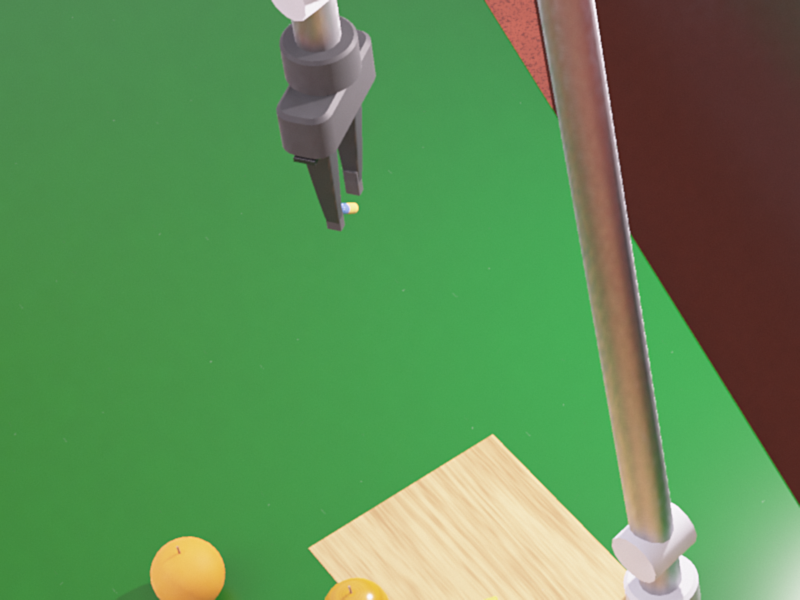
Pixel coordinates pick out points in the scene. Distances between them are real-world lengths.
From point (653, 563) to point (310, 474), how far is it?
0.447m

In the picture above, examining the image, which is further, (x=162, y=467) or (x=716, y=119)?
(x=716, y=119)

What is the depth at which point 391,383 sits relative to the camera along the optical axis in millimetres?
2652

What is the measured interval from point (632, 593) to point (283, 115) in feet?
1.885

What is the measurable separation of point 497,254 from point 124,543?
54.0cm

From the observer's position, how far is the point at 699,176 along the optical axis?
3.191 m

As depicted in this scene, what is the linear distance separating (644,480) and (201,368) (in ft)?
2.189

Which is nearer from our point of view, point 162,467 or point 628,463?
point 628,463

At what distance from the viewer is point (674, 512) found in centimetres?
230.7

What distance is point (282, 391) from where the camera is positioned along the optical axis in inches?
105.19

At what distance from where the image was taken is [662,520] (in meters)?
2.272

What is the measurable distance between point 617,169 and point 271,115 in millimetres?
1086

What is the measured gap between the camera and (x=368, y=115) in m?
2.966

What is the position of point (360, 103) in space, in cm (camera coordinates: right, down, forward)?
(-3.7, -18.2, 227.1)

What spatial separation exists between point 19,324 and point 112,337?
120 millimetres

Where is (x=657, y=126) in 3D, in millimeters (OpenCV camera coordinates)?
(348, -235, 3314)

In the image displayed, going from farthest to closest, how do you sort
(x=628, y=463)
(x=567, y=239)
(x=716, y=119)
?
(x=716, y=119) > (x=567, y=239) > (x=628, y=463)

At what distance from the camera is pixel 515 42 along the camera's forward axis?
4.209 m

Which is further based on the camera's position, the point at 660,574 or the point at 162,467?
the point at 162,467

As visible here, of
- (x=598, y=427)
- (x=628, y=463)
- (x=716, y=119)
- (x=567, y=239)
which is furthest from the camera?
(x=716, y=119)

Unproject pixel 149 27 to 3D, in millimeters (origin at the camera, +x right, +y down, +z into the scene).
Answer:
(-323, -352, 3163)

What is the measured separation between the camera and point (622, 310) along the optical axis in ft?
6.790

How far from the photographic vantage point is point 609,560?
2432 mm
